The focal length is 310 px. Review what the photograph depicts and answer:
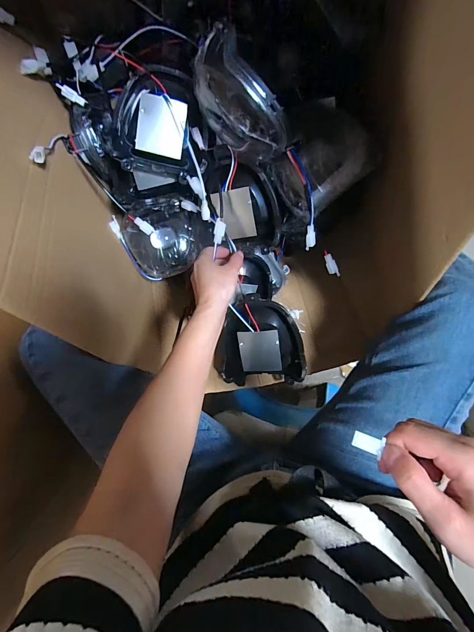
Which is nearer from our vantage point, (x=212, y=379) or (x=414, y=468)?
(x=414, y=468)

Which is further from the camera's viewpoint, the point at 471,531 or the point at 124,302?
the point at 124,302

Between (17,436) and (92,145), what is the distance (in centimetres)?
41.3

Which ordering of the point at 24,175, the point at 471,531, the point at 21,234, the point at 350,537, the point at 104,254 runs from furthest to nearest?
the point at 104,254 > the point at 24,175 > the point at 21,234 > the point at 350,537 > the point at 471,531

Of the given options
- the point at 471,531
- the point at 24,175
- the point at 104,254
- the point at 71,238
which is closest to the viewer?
the point at 471,531

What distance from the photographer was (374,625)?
18.4 centimetres

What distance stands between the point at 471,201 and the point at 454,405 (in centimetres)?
21.3

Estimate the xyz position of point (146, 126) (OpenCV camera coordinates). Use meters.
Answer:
(-0.125, -0.261, 0.425)

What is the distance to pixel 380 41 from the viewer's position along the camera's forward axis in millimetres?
369

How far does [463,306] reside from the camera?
0.324m

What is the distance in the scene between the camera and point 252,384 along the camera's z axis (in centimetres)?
52.8

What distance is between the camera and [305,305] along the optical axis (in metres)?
0.570

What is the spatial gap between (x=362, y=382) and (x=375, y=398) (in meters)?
0.026

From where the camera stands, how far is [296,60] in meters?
0.421

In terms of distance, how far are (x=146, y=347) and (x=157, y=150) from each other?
28.1 cm

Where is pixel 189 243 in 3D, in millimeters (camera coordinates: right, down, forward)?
(-82, -126, 536)

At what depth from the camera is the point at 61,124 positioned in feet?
1.473

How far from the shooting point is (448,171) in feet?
0.950

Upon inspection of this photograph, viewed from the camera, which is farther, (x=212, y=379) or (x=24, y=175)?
(x=212, y=379)

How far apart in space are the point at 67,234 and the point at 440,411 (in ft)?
1.588

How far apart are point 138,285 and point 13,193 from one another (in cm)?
23.6

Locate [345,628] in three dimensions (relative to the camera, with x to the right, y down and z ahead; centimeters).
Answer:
(6.3, 18.0, 17.9)

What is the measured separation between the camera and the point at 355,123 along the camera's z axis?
1.392ft
